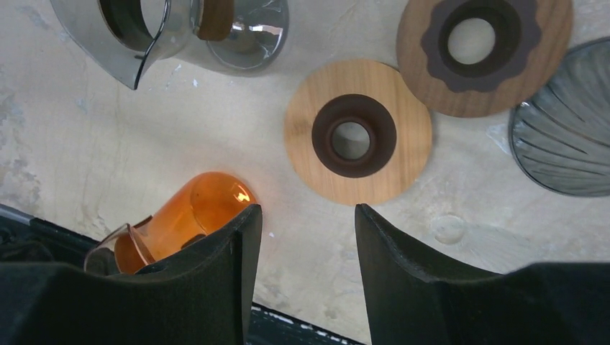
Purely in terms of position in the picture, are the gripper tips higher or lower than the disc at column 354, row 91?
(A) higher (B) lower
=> B
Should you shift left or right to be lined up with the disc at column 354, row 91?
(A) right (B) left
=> A
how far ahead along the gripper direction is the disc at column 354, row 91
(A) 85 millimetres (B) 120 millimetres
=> B
